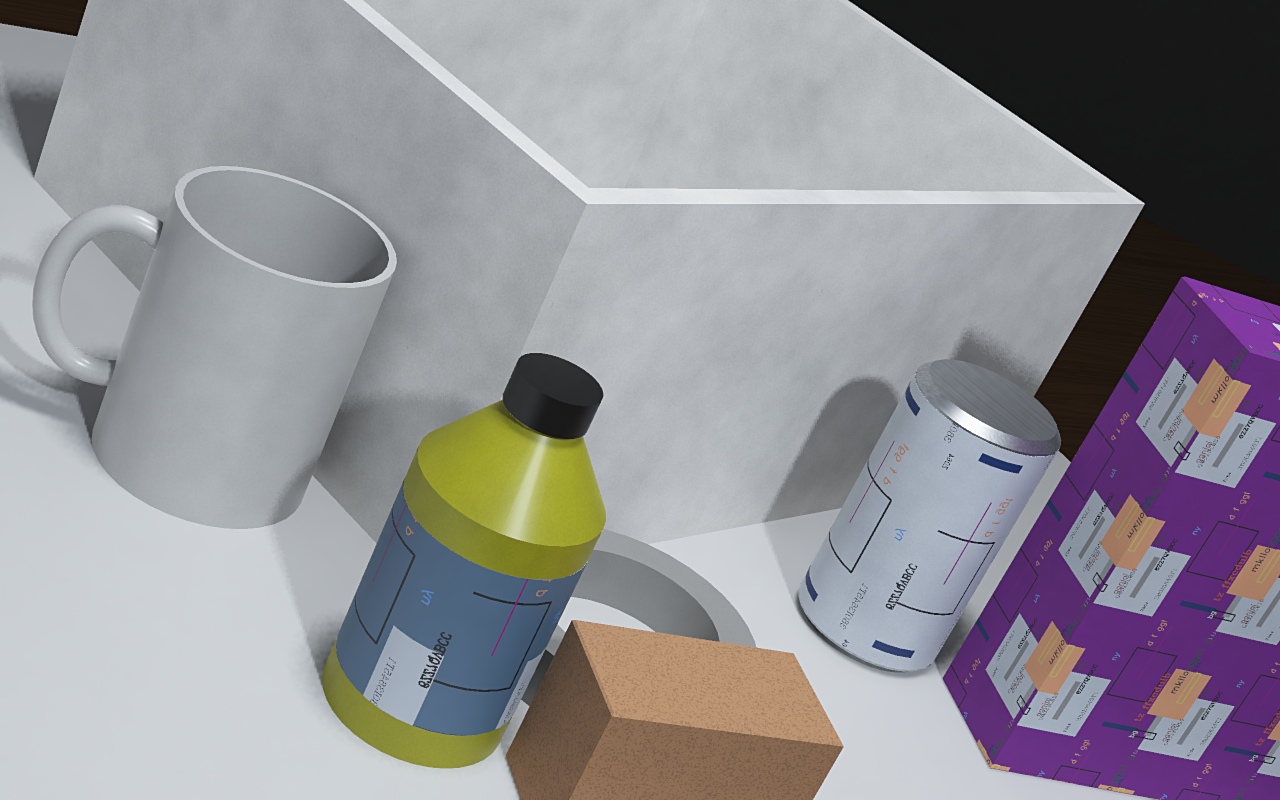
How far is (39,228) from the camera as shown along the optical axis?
899mm

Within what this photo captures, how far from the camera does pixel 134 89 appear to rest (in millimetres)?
880

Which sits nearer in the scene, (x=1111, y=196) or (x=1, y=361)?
(x=1, y=361)

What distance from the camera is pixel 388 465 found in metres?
0.788

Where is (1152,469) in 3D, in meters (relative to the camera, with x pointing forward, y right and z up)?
(0.786, 0.196, -0.027)

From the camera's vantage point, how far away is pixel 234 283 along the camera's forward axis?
71.4 cm

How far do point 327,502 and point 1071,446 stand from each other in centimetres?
232.7

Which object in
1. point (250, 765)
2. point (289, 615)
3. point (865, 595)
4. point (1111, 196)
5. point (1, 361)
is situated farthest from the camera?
point (1111, 196)

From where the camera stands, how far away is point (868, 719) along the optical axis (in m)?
0.832

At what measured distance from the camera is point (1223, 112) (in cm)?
411.4

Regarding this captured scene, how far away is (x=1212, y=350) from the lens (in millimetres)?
769

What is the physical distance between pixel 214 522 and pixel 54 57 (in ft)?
1.306

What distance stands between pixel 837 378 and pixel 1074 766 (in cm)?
19.4

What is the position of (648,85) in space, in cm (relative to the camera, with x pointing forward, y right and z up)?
(117.6, 0.5, 18.0)

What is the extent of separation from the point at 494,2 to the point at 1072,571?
43.5 cm

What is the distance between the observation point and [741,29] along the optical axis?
1152 millimetres

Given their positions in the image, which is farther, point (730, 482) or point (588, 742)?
point (730, 482)
